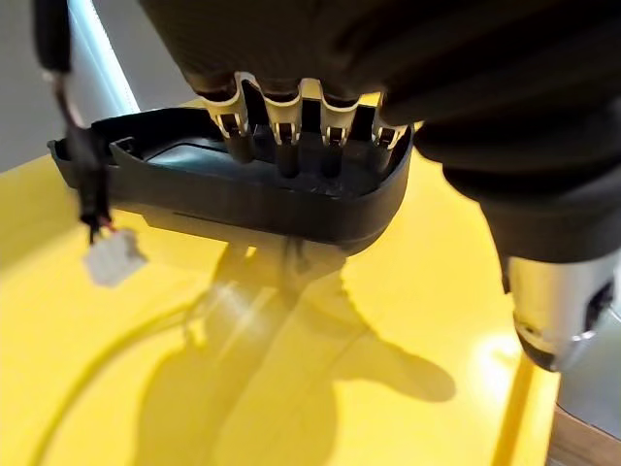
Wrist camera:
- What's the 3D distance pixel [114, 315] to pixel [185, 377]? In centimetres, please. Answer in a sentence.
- Between pixel [114, 315] and pixel [185, 377], the distance is 6.4 centimetres.
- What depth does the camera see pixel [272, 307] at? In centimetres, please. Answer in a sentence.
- The depth of pixel [272, 307] is 15.5 centimetres.
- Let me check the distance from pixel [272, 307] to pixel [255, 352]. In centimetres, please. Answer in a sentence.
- The distance separating pixel [272, 307] and pixel [255, 352] is roughly 2.5 centimetres.
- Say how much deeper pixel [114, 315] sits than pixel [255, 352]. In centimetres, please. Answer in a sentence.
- Measured from the camera, pixel [114, 315] sits behind pixel [255, 352] by 2.7 centimetres.
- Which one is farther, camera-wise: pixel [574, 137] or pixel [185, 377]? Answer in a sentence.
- Of the pair pixel [574, 137] and pixel [185, 377], the one farther out is pixel [185, 377].
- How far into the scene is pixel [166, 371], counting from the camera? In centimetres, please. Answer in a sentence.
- Pixel [166, 371] appears at a camera distance of 13.7 centimetres.
